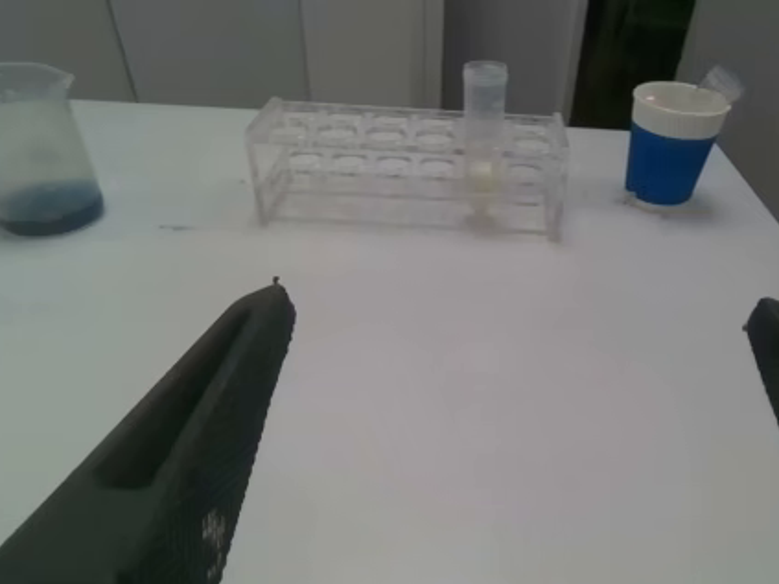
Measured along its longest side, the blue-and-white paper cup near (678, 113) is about 10.0 centimeters.
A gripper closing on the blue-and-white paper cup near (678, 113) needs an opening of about 6.3 centimeters.
